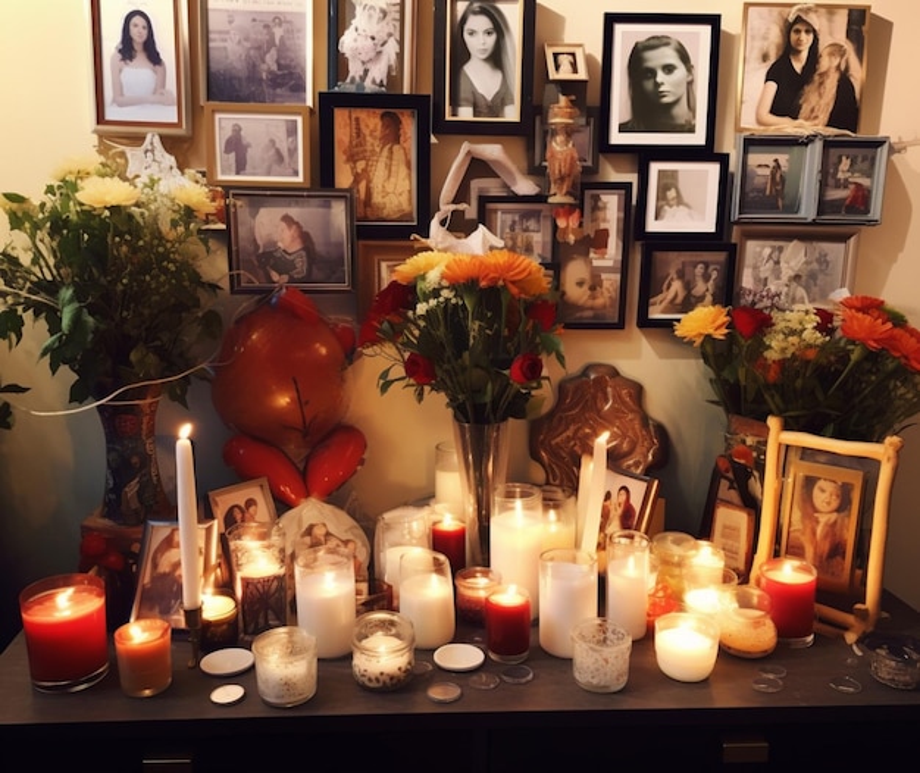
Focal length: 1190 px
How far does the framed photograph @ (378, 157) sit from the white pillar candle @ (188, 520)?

0.58 m

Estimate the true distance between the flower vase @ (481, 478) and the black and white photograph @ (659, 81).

0.60 m

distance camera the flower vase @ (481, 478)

1.54 m

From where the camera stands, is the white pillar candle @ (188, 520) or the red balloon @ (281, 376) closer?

the white pillar candle

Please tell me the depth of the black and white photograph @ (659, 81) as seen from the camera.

1.64 m

